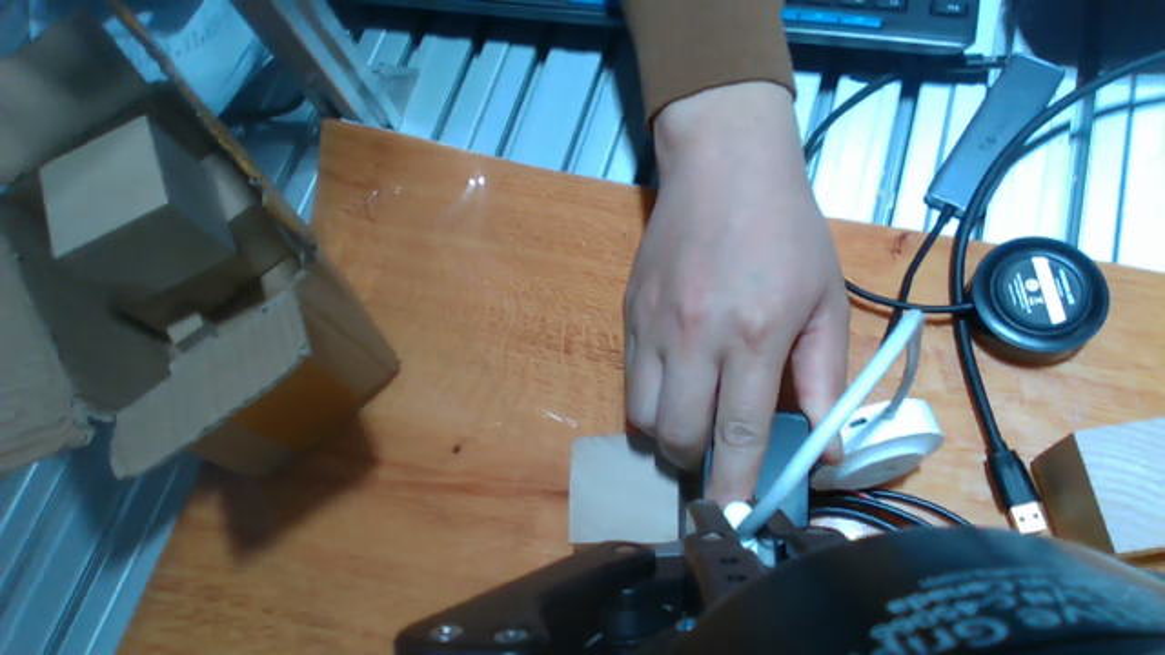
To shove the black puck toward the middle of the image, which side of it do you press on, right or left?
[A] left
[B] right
[B] right

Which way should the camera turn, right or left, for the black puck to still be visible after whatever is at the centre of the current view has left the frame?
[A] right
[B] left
[A] right

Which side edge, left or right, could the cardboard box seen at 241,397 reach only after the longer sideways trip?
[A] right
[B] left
[A] right

